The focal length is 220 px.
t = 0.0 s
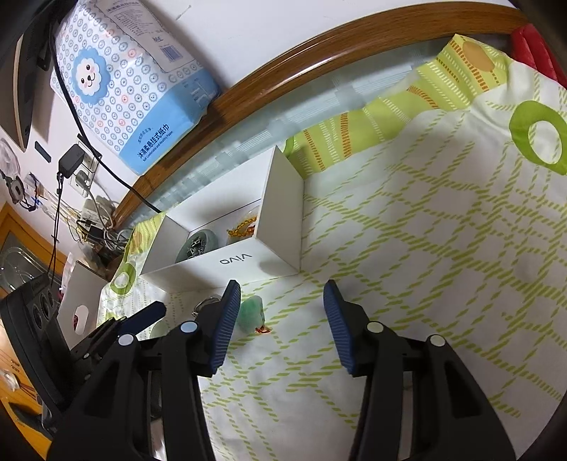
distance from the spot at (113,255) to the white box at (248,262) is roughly 88.7 cm
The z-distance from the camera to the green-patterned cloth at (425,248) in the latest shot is 9.9 cm.
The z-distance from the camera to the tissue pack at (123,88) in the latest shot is 14.8 cm.
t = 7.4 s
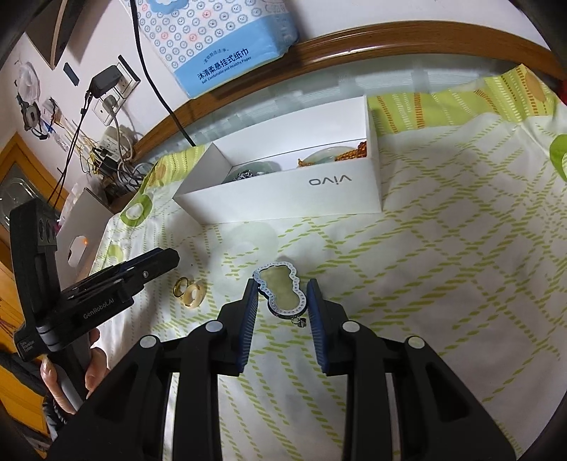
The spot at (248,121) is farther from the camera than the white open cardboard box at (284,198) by 17.7 cm.
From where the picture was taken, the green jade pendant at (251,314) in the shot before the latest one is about 14.5 cm away.
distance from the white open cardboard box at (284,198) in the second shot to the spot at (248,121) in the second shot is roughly 24.6 cm
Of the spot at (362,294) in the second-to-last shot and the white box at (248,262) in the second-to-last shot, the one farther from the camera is the white box at (248,262) in the second-to-last shot.
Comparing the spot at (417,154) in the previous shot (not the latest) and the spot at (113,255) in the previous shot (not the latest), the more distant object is the spot at (113,255) in the previous shot (not the latest).
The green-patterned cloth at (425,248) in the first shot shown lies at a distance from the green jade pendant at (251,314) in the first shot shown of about 12.0 cm.
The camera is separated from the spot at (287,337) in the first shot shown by 12.0 cm.
